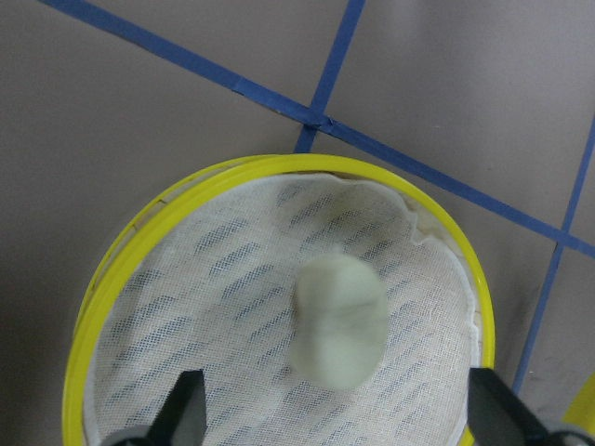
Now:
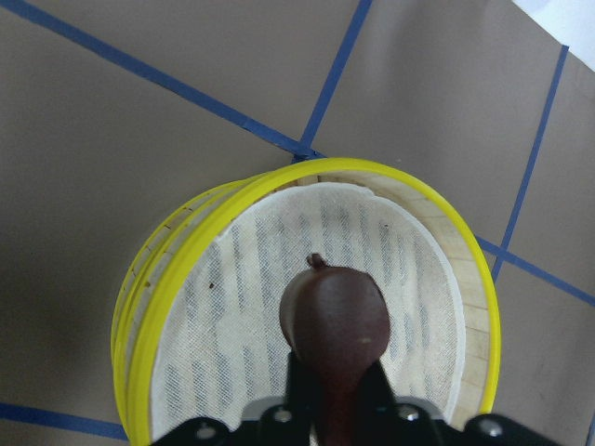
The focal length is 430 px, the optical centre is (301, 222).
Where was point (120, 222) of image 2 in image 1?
[77, 222]
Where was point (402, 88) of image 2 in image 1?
[437, 34]
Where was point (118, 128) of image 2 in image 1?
[66, 97]
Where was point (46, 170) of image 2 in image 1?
out of view
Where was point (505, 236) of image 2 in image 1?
[566, 216]
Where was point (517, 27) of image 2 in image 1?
out of view
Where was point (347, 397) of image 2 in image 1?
moved
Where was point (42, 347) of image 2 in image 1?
out of view
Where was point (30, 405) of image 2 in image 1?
out of view
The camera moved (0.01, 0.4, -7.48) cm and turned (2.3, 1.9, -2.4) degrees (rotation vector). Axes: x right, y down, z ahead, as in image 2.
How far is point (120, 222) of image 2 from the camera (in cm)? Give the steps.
Match in image 1: (77, 222)
Lens distortion: small
With the camera's turn undone = (77, 222) rotated by (-2.3, -1.9, 2.4) degrees = (58, 230)
Disparity in x = 58 - 120 = -62 px
Pixels from centre = 58 - 301 = -243 px
Depth = (focal length * move right - pixels from centre * move ahead) / disparity = (430 * 0.01 - (-243) * (-7.48)) / (-62) = (4.3 - 1817.64) / (-62) = -1813.34 / (-62) = 29.2 cm
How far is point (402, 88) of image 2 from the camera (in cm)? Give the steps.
Match in image 1: (437, 34)
Lens distortion: small
With the camera's turn undone = (437, 34) rotated by (-2.3, -1.9, 2.4) degrees = (427, 61)
Disparity in y = 61 - 88 = -27 px
Pixels from centre = 61 - 222 = -161 px
Depth = (focal length * move down - pixels from centre * move ahead) / disparity = (430 * 0.4 - (-161) * (-7.48)) / (-27) = (172 - 1204.28) / (-27) = -1032.28 / (-27) = 38.2 cm
